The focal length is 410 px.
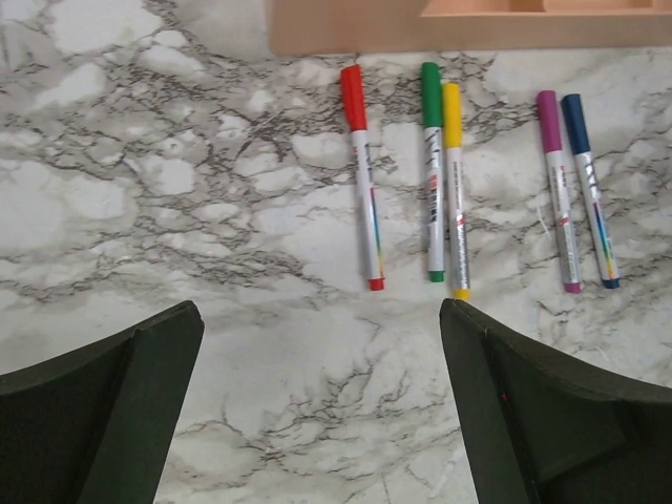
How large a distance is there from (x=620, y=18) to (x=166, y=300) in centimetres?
33.2

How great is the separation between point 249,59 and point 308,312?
0.159 m

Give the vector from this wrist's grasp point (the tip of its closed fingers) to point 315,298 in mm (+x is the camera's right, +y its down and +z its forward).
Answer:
(-8, 7, 108)

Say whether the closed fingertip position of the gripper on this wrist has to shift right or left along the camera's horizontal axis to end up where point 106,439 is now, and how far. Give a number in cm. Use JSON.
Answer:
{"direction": "left", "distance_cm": 4.4}

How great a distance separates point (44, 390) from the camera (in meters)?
0.071

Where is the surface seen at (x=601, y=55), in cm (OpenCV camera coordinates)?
(19.2, -14.9, 30.0)

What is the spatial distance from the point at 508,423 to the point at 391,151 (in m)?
0.204

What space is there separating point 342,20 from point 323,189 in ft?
0.309

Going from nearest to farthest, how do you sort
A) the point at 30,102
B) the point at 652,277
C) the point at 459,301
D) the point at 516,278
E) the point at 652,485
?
the point at 652,485 → the point at 459,301 → the point at 30,102 → the point at 516,278 → the point at 652,277

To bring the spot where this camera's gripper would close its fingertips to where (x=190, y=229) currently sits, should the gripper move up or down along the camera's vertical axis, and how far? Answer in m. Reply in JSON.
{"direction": "up", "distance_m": 0.035}

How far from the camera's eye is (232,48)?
247 mm

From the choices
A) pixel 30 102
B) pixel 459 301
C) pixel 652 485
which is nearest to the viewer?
pixel 652 485

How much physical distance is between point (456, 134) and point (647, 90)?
0.558ft

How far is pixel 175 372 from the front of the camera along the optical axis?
4.97 inches

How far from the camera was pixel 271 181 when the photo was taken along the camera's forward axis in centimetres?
25.1

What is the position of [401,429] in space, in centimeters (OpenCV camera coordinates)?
(4.0, 11.3, 26.8)

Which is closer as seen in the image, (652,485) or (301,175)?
(652,485)

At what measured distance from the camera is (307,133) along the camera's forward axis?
0.256m

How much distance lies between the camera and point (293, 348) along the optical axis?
254mm

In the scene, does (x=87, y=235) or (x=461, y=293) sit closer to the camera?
(x=87, y=235)

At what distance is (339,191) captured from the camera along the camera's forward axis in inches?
10.23

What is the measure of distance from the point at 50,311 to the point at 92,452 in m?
0.180

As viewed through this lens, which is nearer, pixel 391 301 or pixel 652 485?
pixel 652 485

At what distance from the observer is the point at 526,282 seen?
287 millimetres

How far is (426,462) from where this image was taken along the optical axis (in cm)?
27.2

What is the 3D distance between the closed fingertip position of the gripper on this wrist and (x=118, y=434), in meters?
0.074

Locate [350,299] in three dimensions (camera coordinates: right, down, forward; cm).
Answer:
(0.6, 2.7, 26.1)
